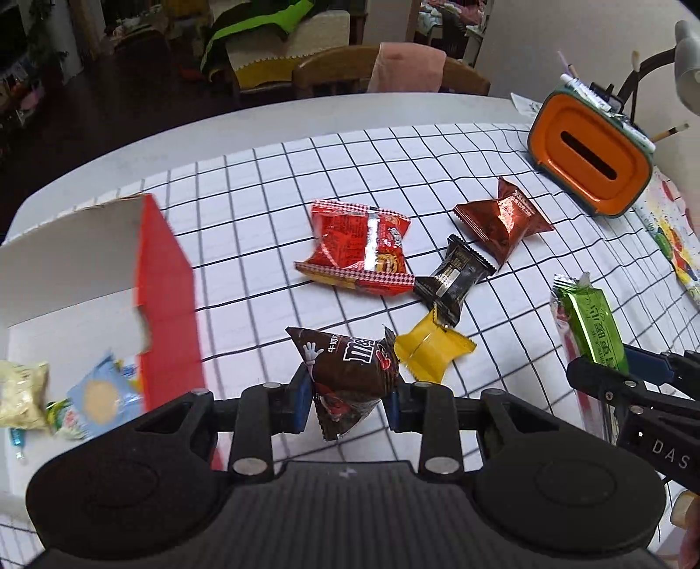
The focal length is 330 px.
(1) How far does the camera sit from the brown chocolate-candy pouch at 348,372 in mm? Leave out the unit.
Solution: 127
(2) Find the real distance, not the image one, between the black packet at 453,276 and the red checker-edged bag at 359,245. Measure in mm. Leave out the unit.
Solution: 85
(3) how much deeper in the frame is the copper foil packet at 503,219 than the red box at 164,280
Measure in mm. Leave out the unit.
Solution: 102
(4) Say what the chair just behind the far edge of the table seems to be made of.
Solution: It seems to be made of wood.
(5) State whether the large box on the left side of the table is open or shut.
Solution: The box is open, with some packets visible inside.
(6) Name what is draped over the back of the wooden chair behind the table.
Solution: A pink cloth
